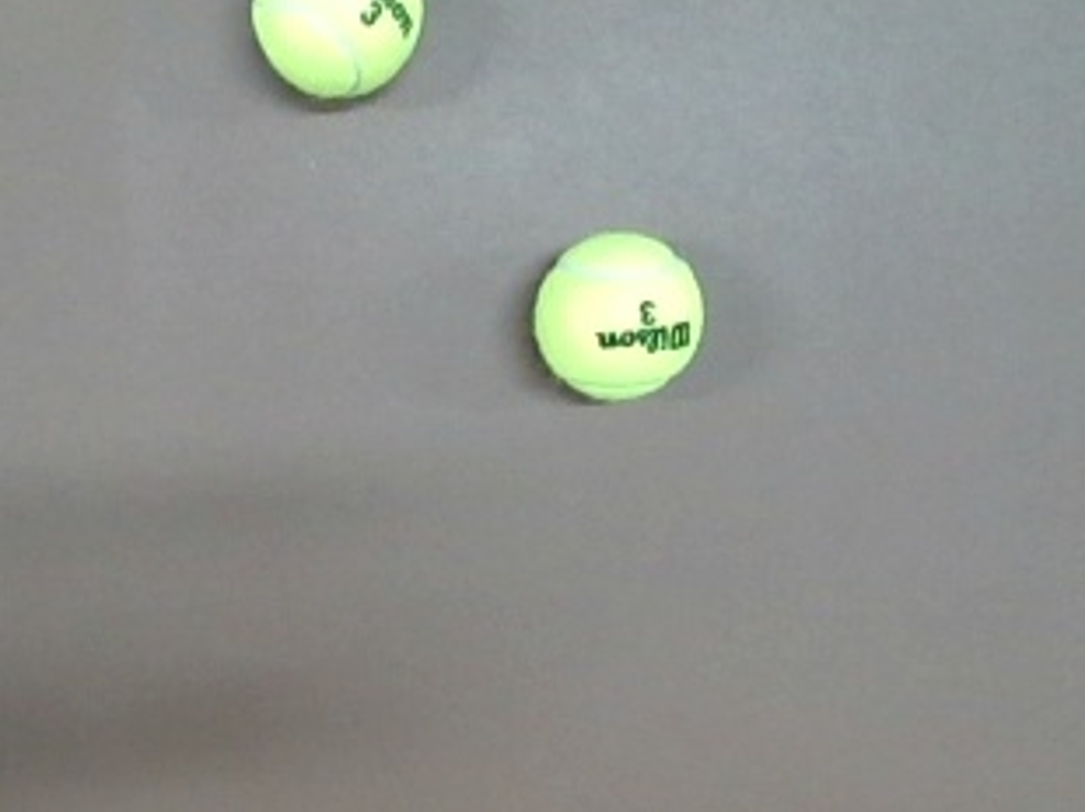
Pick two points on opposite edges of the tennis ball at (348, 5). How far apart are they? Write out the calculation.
True span ≈ 6.5 cm
Opposite edges: (253, 5), (421, 5)
Apparent span = 421 - 253 = 168 px
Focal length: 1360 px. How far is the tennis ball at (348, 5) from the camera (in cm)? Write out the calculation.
Depth = focal length * true span / apparent span = 1360 * 6.5 / 168 = 52.6 cm
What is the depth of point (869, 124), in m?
0.577
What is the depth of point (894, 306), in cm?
59.4
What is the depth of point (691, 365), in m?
0.602
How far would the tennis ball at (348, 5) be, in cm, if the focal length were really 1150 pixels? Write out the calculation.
Depth = focal length * true span / apparent span = 1150 * 6.5 / 168 = 44.5 cm
